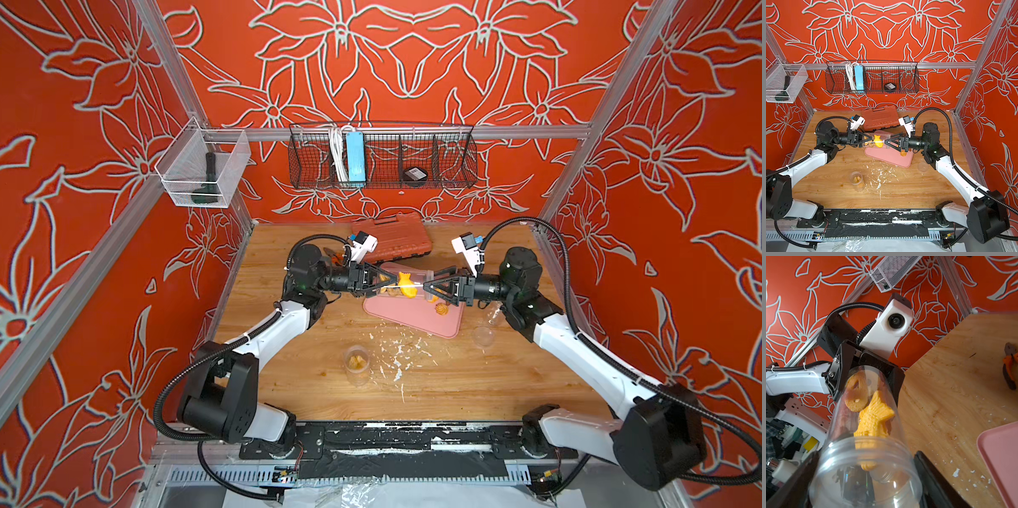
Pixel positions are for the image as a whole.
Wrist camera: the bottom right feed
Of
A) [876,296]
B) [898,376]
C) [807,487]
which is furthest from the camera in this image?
[876,296]

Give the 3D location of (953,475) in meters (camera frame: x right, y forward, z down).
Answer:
(0.134, 0.354, 0.198)

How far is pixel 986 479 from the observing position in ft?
1.059

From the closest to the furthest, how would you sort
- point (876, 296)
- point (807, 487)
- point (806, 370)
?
point (807, 487), point (806, 370), point (876, 296)

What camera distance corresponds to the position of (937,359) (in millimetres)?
673

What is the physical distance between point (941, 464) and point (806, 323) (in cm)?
70.0

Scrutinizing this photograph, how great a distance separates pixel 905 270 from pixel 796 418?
0.618m

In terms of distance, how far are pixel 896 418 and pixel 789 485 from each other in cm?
7.0

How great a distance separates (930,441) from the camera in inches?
17.21

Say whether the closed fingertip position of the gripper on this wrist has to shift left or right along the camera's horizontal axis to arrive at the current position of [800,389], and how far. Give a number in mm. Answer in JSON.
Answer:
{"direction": "left", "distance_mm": 231}

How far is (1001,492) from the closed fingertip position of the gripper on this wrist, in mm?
315

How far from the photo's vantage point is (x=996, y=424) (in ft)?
1.240

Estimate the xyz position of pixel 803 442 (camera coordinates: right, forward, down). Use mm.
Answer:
(-569, 831, 366)

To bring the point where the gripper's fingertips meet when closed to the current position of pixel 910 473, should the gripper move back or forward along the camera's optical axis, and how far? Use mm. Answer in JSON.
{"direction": "back", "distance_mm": 22}

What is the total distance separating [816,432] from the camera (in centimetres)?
43.5

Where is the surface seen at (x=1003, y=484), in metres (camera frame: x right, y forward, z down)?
(0.198, 0.304, 0.175)

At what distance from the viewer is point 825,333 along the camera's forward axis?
0.798ft

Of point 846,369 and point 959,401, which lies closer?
point 846,369

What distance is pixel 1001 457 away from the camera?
331mm

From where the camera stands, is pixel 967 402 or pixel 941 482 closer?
pixel 941 482

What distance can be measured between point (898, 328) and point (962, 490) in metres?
0.340

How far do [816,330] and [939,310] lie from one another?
60.7 centimetres

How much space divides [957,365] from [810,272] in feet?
2.228

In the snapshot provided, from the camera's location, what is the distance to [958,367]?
56.6 centimetres

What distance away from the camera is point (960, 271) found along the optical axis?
0.682m

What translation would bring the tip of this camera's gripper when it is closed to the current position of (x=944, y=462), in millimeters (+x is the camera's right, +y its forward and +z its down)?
(140, 288, 137)

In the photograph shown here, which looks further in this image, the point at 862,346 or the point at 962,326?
the point at 962,326
